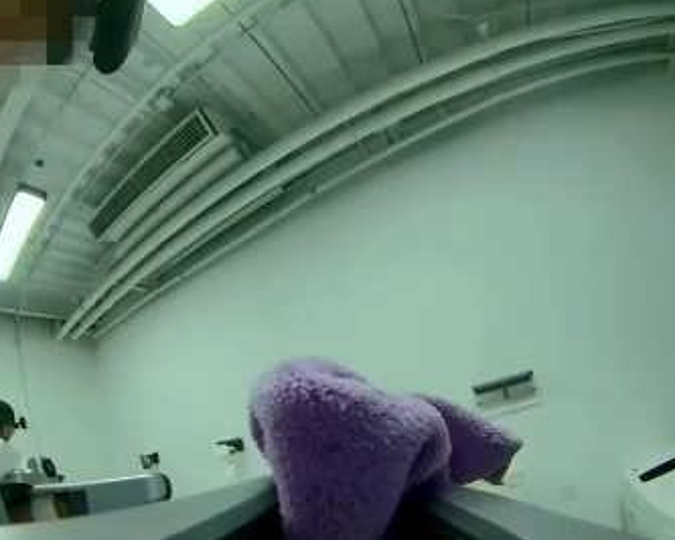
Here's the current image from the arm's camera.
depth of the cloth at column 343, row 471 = 6.4 centimetres
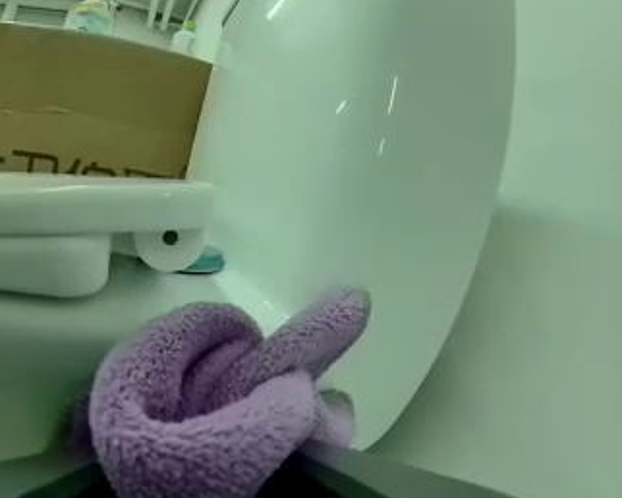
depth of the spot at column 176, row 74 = 39.2 centimetres
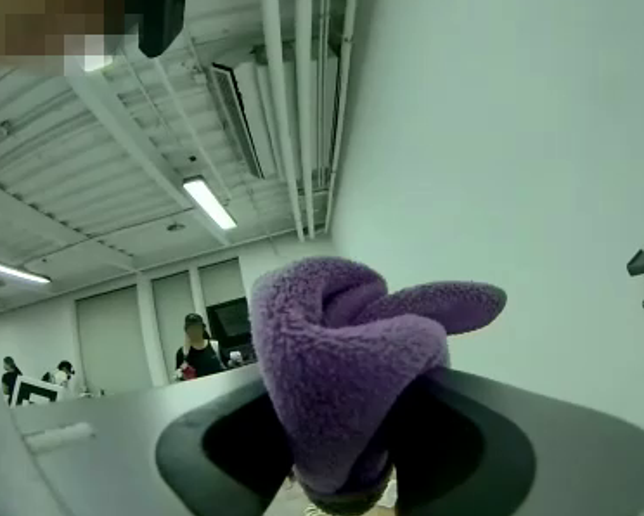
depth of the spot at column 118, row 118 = 147.5 centimetres
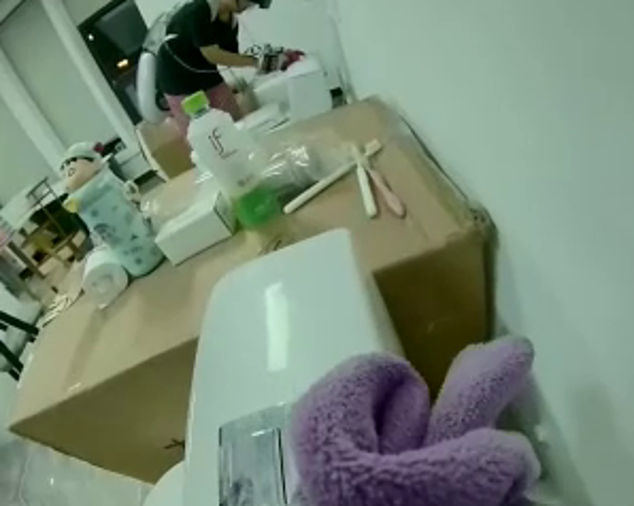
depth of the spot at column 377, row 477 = 5.8 centimetres
